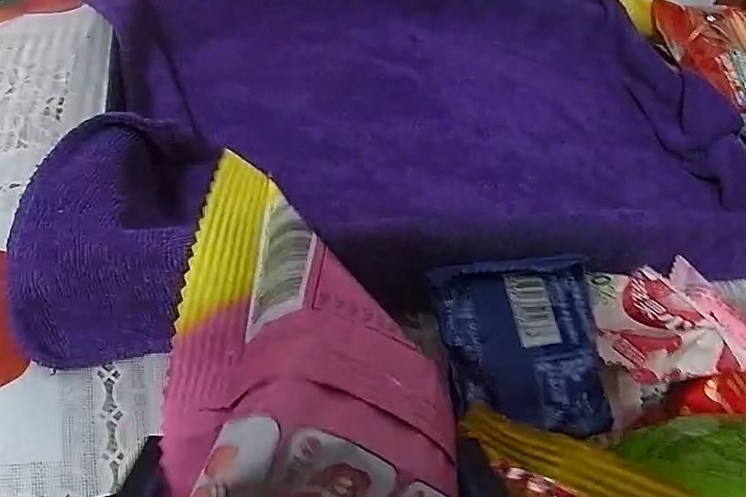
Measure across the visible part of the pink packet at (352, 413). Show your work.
Physical size ~ 5.5 cm
Endpoints: (166, 387), (454, 428)
Size in pixels = sqrt((454 - 166)**2 + (428 - 387)**2) = 291 px
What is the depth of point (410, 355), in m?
0.105
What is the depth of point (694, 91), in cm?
26.1
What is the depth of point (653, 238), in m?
0.188
